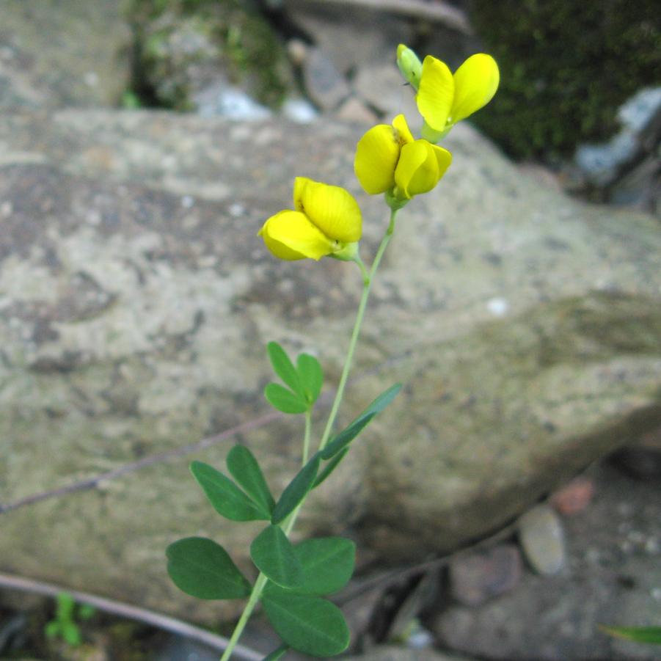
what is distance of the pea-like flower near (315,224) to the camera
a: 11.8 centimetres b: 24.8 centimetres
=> b
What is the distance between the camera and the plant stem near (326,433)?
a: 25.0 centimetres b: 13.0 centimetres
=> a
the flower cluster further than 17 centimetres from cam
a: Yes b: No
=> a
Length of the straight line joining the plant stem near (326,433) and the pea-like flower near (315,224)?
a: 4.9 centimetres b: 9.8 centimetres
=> a
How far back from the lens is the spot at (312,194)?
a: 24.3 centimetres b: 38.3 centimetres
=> a
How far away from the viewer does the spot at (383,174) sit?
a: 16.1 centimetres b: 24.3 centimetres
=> b
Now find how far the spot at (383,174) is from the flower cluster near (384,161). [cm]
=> 0.4 centimetres
